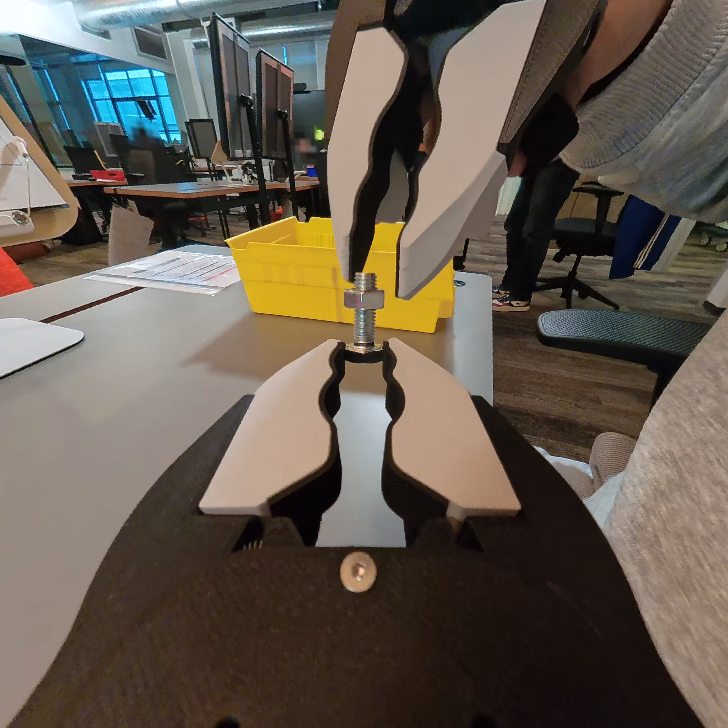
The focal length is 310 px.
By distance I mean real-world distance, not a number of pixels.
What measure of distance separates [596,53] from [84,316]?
23.22 inches

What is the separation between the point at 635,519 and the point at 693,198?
0.779 ft

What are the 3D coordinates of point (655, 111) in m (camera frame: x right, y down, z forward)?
(0.162, -0.141, 0.170)

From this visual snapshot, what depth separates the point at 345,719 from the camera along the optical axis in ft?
0.121

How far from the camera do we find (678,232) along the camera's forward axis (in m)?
2.825

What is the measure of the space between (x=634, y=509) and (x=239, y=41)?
1.385 m

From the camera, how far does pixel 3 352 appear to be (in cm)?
34.7

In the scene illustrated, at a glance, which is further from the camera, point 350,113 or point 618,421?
point 618,421

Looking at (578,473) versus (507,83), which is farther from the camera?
(578,473)

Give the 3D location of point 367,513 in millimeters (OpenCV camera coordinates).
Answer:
(2, 97, 199)

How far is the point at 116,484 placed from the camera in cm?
21.4

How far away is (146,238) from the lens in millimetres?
2377

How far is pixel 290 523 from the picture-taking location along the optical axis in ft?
0.198

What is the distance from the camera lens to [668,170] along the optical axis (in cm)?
20.3

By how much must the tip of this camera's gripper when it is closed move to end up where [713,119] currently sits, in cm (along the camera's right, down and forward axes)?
(19.6, -12.7, 2.6)

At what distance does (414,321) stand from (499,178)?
29.6 cm

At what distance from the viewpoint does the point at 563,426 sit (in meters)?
1.308

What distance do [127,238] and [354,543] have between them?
2867 millimetres

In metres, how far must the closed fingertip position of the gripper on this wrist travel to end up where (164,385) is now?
0.260

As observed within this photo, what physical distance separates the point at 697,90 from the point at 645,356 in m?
0.236

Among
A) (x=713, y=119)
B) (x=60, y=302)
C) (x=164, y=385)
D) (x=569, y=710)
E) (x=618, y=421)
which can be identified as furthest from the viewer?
(x=618, y=421)

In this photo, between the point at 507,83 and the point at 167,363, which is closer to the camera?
the point at 507,83

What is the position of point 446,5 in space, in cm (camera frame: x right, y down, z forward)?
(2.9, -12.6, 10.8)

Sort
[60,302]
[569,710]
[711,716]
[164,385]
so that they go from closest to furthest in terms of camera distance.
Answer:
[569,710]
[711,716]
[164,385]
[60,302]

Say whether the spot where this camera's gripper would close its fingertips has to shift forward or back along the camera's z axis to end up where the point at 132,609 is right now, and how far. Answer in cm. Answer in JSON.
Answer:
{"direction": "back", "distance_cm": 9.5}

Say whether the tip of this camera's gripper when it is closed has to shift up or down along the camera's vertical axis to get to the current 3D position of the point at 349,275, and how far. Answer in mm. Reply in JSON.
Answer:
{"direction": "up", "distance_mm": 29}

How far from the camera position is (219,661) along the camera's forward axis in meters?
0.041
